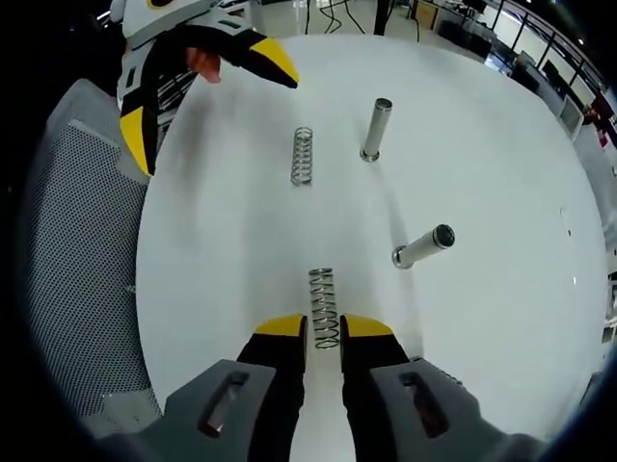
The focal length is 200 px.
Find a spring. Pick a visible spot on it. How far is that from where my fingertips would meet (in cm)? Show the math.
Where the fingertips would meet: pixel (322, 320), depth ≈ 12.5 cm
Spring: pixel (320, 278), depth ≈ 13.1 cm
Ahead = object depth - fingertip depth = 13.1 - 12.5 = 0.6 cm
Right of the fingertips ≈ -0.1 cm
Down from the fingertips ≈ -2.8 cm
Total distance = √(ahead² + right² + down²) = √(0.6² + (-0.1)² + (-2.8)²) = 2.9 cm
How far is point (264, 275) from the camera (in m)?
0.13
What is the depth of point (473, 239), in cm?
13.5
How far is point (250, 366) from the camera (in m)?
0.06
